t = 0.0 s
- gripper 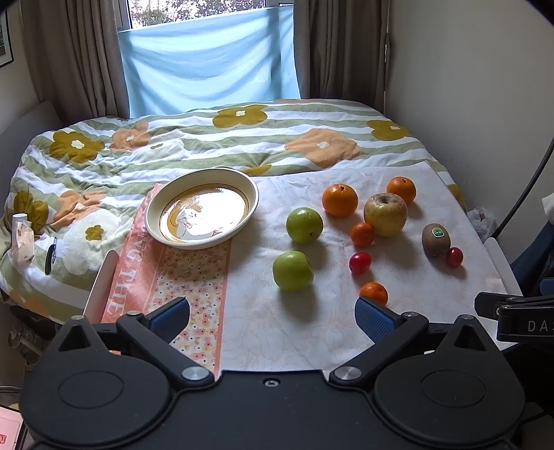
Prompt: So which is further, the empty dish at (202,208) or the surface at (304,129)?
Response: The surface at (304,129)

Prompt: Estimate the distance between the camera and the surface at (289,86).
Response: Approx. 149.0 centimeters

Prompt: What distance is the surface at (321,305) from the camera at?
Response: Approx. 31.8 centimeters

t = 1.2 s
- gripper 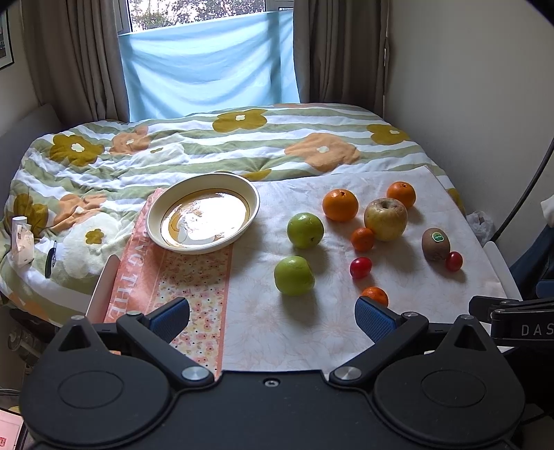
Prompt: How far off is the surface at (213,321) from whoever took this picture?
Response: Approx. 31.5 centimeters

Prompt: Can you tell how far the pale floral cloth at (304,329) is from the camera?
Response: Approx. 30.3 centimeters

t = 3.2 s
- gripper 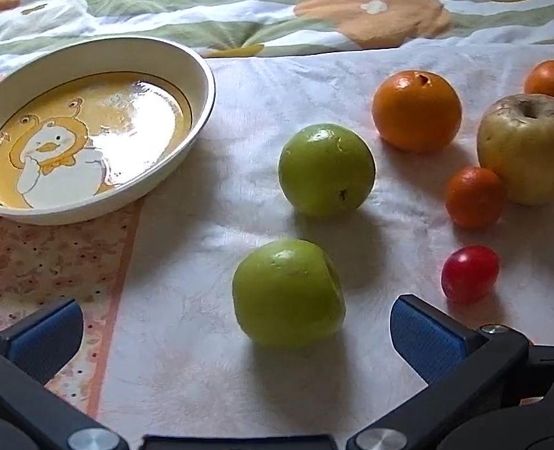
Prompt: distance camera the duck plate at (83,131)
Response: Approx. 33.2 centimeters

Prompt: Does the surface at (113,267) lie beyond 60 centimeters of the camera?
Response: No

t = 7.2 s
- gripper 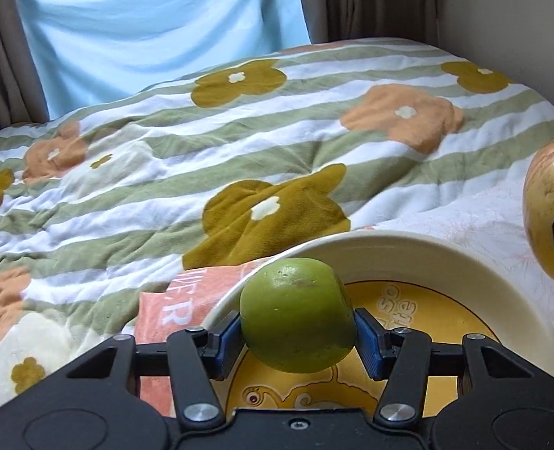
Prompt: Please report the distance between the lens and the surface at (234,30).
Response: Approx. 117.8 centimeters

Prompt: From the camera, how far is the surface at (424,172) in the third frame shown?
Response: Approx. 30.5 centimeters

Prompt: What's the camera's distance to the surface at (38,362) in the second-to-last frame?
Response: Approx. 11.3 centimeters

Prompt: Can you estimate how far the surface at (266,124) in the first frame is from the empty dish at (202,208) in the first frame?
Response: Approx. 77.6 centimeters

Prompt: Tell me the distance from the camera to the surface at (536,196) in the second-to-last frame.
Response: Approx. 26.3 centimeters

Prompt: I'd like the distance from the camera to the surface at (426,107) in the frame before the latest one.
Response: Approx. 28.9 centimeters

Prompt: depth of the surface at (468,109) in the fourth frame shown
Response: Approx. 66.6 centimeters

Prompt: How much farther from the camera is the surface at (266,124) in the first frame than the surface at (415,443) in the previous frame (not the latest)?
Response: 99.9 centimeters

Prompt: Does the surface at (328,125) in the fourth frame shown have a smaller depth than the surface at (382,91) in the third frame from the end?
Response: Yes

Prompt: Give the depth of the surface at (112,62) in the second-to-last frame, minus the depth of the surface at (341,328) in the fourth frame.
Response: 25.2 centimeters

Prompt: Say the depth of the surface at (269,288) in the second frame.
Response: Approx. 34.7 centimeters

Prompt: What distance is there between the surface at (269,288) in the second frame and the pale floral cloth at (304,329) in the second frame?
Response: Approx. 7.7 centimeters

